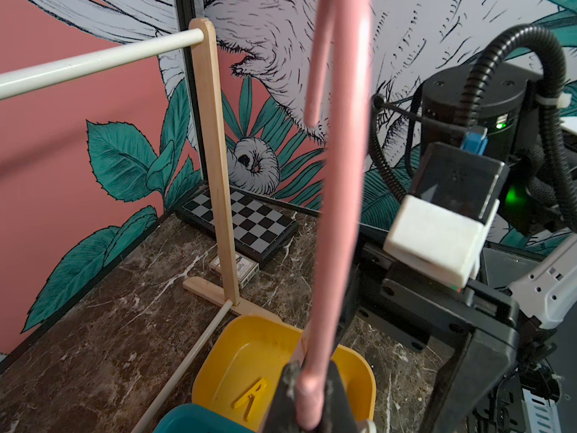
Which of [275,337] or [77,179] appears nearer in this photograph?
[275,337]

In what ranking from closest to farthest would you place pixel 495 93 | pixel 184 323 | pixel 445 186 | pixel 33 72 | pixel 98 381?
pixel 445 186
pixel 495 93
pixel 33 72
pixel 98 381
pixel 184 323

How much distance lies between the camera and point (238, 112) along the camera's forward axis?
2.770 feet

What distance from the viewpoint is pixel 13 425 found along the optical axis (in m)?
0.466

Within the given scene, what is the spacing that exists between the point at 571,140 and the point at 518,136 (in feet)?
0.312

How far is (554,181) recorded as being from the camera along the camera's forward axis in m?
0.185

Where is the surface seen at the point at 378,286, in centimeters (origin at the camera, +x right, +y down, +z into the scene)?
(6.0, 4.3, 20.1)

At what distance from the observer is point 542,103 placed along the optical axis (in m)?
0.169

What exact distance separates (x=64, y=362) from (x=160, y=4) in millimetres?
681

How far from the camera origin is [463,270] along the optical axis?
0.358 feet

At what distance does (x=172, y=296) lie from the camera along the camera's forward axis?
2.051 feet

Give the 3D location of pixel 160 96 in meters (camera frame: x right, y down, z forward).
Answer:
(-0.306, -0.271, 0.737)

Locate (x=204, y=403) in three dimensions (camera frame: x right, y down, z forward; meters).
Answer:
(-0.121, 0.252, 0.460)

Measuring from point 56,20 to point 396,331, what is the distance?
0.659 metres

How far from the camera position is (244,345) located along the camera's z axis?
0.542 m

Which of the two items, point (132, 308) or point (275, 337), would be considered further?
point (132, 308)

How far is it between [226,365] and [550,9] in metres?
0.761

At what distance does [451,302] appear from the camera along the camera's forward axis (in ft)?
0.543

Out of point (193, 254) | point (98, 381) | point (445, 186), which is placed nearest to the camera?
point (445, 186)

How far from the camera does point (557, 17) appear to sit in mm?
468

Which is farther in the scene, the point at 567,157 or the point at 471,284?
the point at 567,157

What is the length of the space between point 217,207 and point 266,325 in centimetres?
20.6

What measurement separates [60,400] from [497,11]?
0.917 metres
